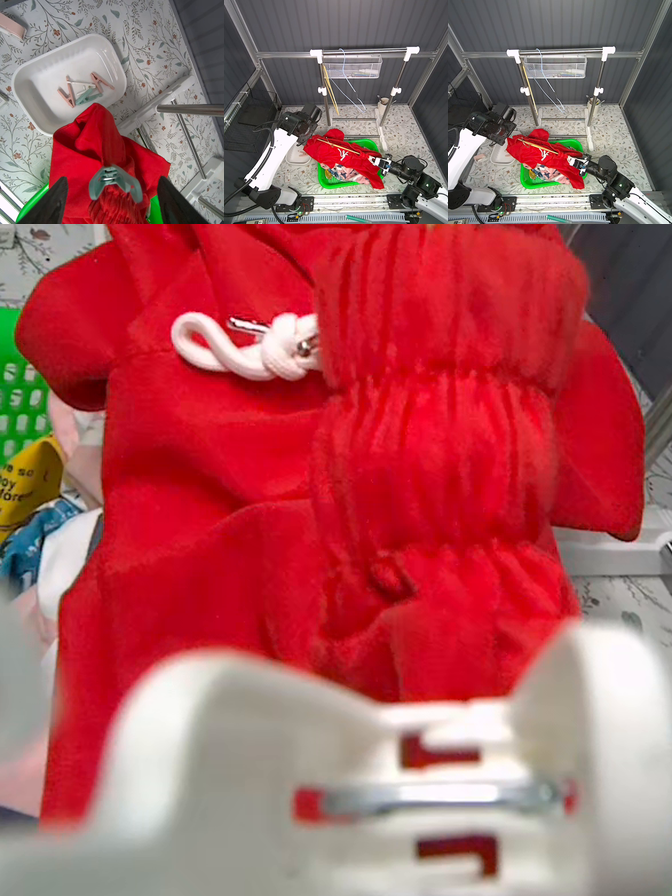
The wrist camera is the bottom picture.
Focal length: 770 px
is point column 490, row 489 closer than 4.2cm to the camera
no

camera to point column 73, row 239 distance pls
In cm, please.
About 52.5cm from the camera.

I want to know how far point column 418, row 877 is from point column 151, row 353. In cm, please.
Looks like 13.4cm.

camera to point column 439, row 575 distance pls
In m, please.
Roughly 0.096m from the viewpoint.

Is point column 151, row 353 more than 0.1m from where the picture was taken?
yes

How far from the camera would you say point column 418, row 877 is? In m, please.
I'd estimate 0.081m.

